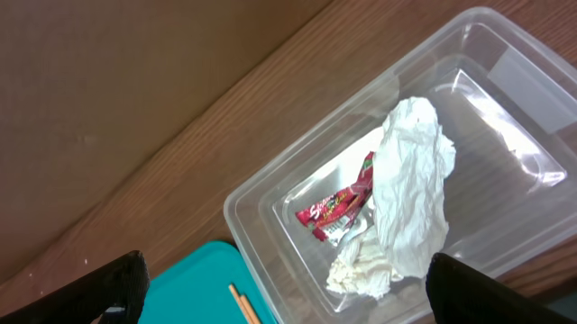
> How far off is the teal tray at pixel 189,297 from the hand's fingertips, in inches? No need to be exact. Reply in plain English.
From the fingertips, the distance to the teal tray at pixel 189,297 comes to 16 in.
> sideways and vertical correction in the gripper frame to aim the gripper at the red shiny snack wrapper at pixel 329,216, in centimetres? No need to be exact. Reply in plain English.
To line the gripper up with the red shiny snack wrapper at pixel 329,216 in its own frame, it should move 5 cm to the right and 12 cm down.
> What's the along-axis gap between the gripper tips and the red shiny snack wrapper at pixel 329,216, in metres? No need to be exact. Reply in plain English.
The forward offset of the red shiny snack wrapper at pixel 329,216 from the gripper's fingertips along the tool axis is 0.20 m.
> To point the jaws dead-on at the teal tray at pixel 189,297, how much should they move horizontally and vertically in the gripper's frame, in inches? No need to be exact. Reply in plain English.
To line the gripper up with the teal tray at pixel 189,297 in its own frame, it should move 6 in to the left and 12 in down.
